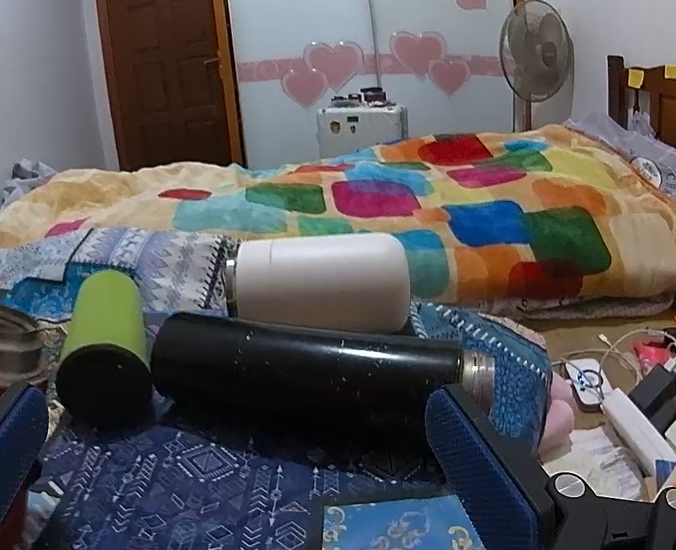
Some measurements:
Q1. Which object, the spot at pixel <554, 458> or the spot at pixel <355, 525>, has more distance to the camera?
A1. spot at pixel <554, 458>

Q2. Tell me the distance from the viewpoint to the spot at pixel <205, 119>. Report lengths in inches.
A2. 103.5

Q3. I'm trying to figure out how much farther back the spot at pixel <239, 77> is than the spot at pixel <490, 455>. Any idea (inches)?
A3. 76.8

Q4. Which one is deeper in the image, the spot at pixel <432, 176> or the spot at pixel <252, 52>?
A4. spot at pixel <252, 52>

